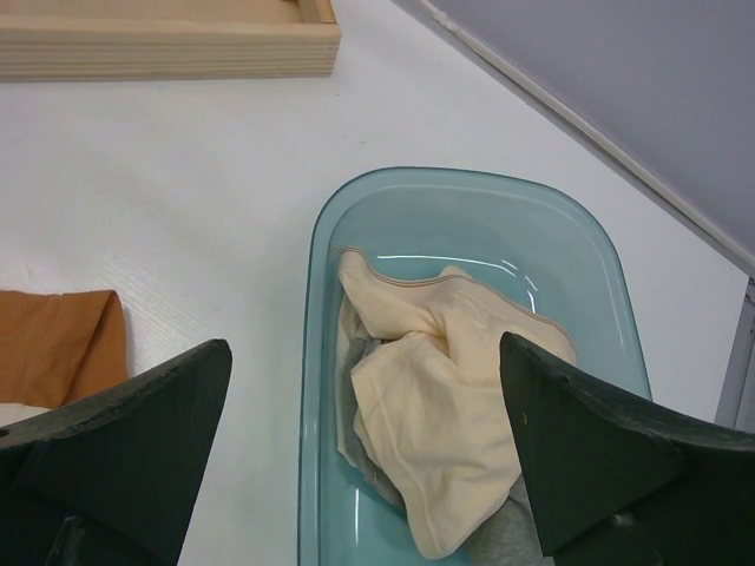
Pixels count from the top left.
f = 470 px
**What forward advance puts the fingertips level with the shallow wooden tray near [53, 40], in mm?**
299

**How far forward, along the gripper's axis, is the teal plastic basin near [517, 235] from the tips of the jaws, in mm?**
213

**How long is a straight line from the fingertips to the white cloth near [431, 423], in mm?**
166

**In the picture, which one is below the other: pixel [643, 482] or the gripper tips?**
pixel [643, 482]

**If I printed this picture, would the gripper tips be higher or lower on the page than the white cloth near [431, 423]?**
higher

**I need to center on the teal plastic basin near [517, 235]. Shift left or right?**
right

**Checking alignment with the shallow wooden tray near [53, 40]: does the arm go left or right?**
left

